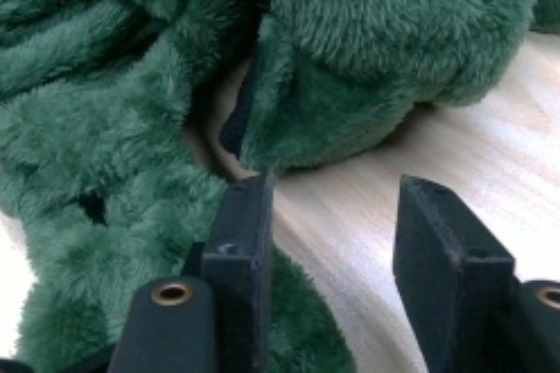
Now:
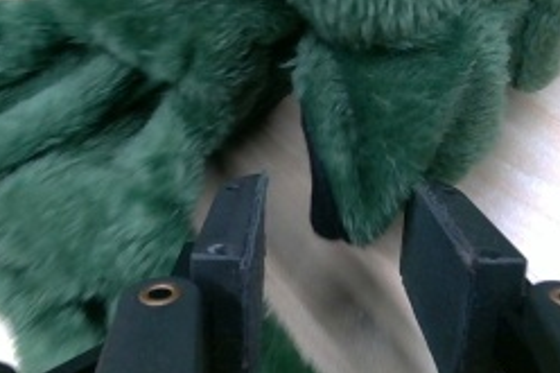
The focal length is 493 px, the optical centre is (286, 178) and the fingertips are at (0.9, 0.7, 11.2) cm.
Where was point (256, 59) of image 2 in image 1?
[241, 9]
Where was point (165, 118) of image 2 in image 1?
[162, 48]
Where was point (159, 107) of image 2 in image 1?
[157, 40]
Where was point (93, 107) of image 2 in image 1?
[99, 42]
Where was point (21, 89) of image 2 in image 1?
[34, 27]
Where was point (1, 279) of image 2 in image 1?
[15, 178]
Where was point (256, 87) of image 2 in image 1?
[240, 31]
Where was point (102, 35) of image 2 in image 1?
out of view
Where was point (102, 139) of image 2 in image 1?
[104, 72]
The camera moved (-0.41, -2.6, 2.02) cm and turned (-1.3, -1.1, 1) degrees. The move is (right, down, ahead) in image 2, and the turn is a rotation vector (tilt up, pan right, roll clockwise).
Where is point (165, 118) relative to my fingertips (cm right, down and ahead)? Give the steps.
Same point in image 1: (162, 48)
Lens distortion: small
Without the rotation = (162, 48) rotated by (1.3, 1.1, -1) degrees = (169, 39)
Disparity in y = 39 - 118 = -79 px
Pixels from centre = 39 - 178 = -139 px
Depth = (focal length * move down - pixels from centre * move ahead) / disparity = (493 * (-2.6) - (-139) * 2.02) / (-79) = (-1281.8 - (-280.78)) / (-79) = -1001.02 / (-79) = 12.7 cm
Right of the camera = (x - centre x) * depth / focal length = (165 - 286) * 12.7 / 493 = -3.1 cm
Down from the camera = (y - centre y) * depth / focal length = (118 - 178) * 12.7 / 493 = -1.5 cm
Offset = (right, down, depth) - fingertips = (-3.1, -1.5, 12.7) - (0.9, 0.7, 11.2) = (-4.0, -2.2, 1.5) cm
Between the fingers? no
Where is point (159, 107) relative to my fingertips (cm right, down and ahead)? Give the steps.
Same point in image 1: (157, 40)
Lens distortion: small
Without the rotation = (157, 40) rotated by (1.3, 1.1, -1) degrees = (164, 31)
Disparity in y = 31 - 107 = -76 px
Pixels from centre = 31 - 178 = -147 px
Depth = (focal length * move down - pixels from centre * move ahead) / disparity = (493 * (-2.6) - (-147) * 2.02) / (-76) = (-1281.8 - (-296.94)) / (-76) = -984.86 / (-76) = 13.0 cm
Right of the camera = (x - centre x) * depth / focal length = (159 - 286) * 13.0 / 493 = -3.3 cm
Down from the camera = (y - centre y) * depth / focal length = (107 - 178) * 13.0 / 493 = -1.9 cm
Offset = (right, down, depth) - fingertips = (-3.3, -1.9, 13.0) - (0.9, 0.7, 11.2) = (-4.2, -2.6, 1.8) cm
Between the fingers? no
